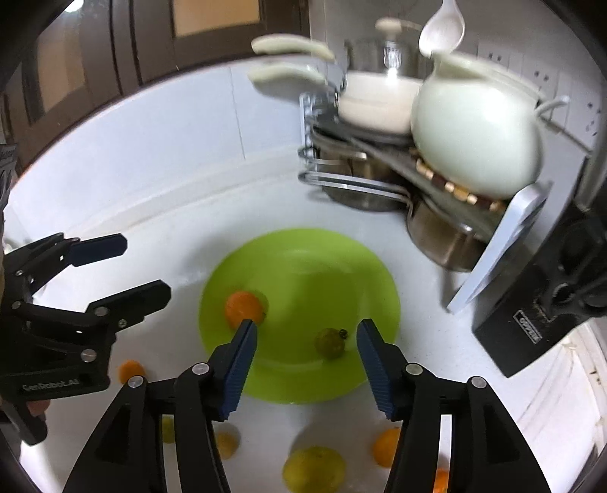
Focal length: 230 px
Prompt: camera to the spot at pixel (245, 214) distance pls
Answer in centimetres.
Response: approx. 38.1 centimetres

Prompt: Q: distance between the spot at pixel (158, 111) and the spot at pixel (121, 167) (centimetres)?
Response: approx. 12.8 centimetres

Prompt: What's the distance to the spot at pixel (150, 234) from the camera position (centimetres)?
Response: approx. 36.2 centimetres

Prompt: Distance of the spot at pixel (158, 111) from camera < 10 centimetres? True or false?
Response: false

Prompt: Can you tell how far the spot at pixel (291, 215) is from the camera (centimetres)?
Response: approx. 37.2 centimetres

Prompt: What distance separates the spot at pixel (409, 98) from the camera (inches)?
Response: approx. 9.0 inches

